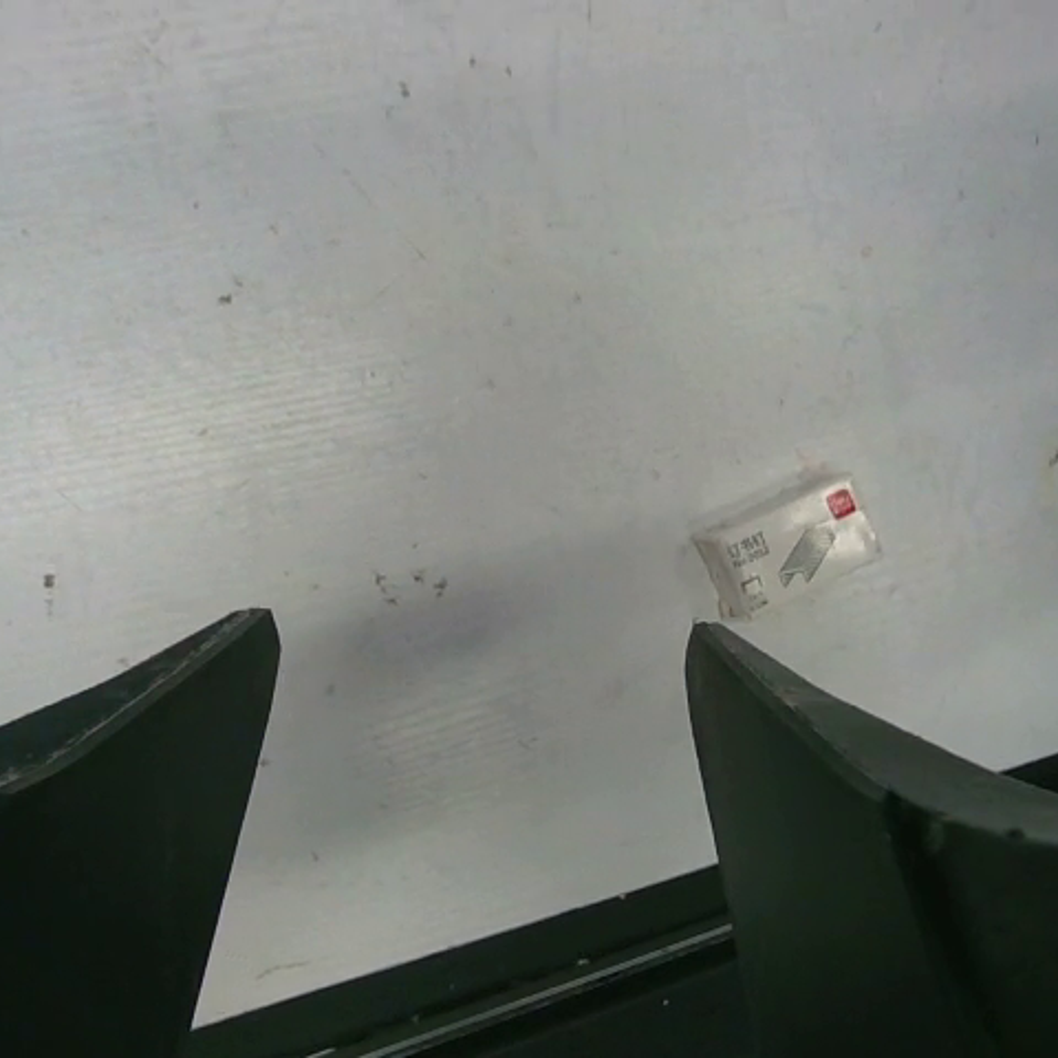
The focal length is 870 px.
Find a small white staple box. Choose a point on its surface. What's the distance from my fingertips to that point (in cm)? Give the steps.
Where the fingertips would meet: at (477, 638), depth ~ 14.9 cm
Small white staple box: at (772, 549), depth ~ 27.3 cm
Forward = object depth - fingertip depth = 27.3 - 14.9 = 12.4 cm
Right of the fingertips ~ 8.9 cm
Down from the fingertips ~ -1.4 cm
Distance = sqrt(forward**2 + right**2 + down**2) = sqrt(12.4**2 + 8.9**2 + (-1.4)**2) = 15.3 cm
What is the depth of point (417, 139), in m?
0.267
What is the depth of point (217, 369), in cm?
25.7
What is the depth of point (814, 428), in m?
0.294
